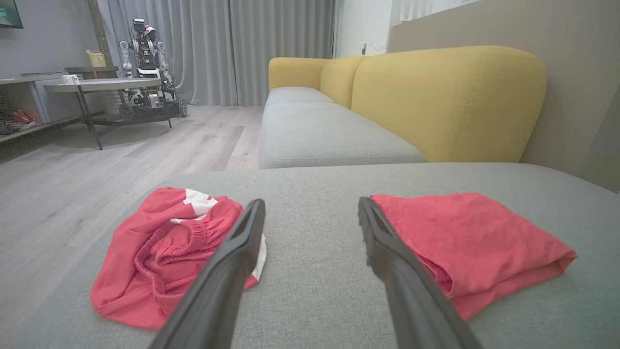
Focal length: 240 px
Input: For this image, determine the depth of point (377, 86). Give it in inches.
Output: 50.8 in
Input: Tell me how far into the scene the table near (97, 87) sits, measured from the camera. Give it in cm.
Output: 160.9 cm
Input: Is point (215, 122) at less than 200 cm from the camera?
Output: no
